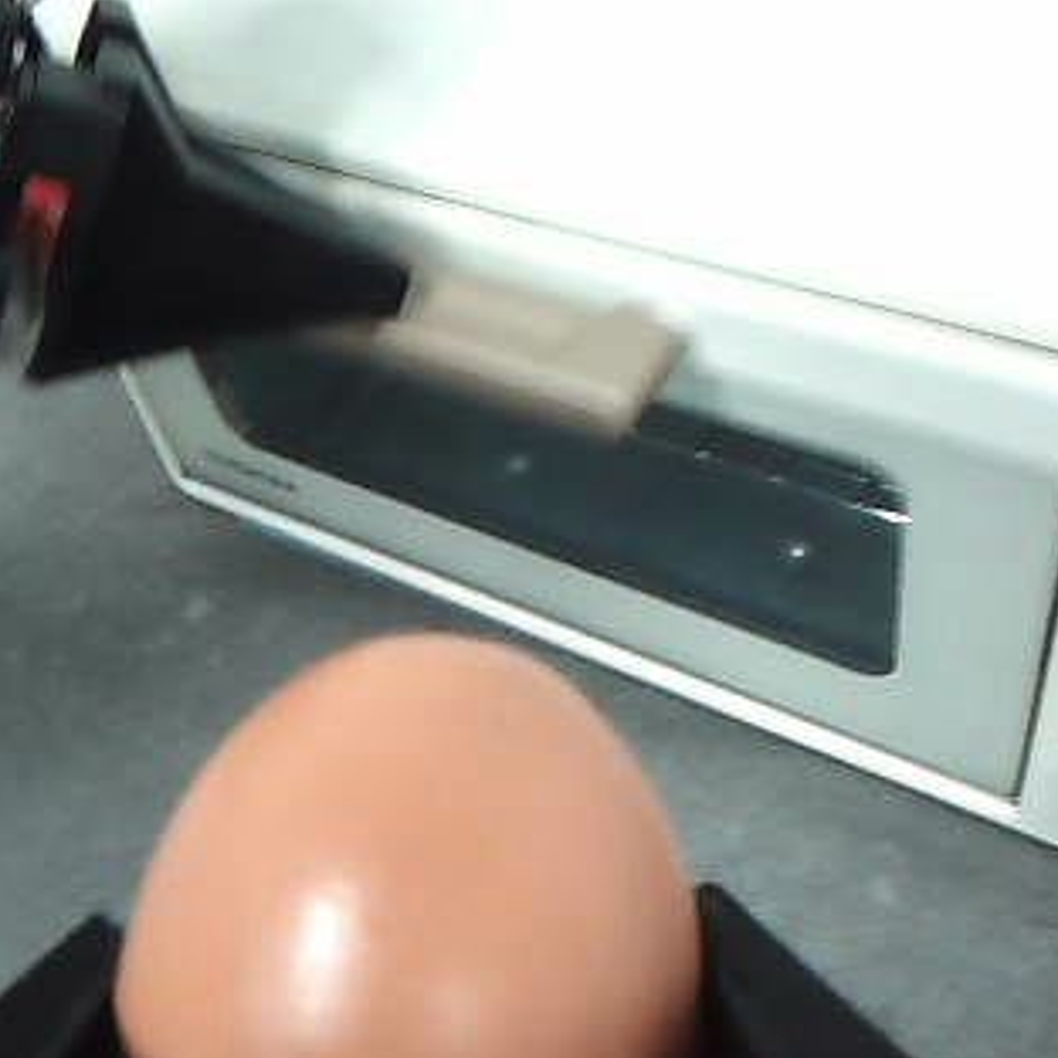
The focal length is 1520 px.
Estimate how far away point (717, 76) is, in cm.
34.5
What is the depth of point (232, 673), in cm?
52.8
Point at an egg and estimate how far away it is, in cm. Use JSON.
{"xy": [412, 978], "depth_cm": 9.6}
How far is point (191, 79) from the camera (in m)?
0.389
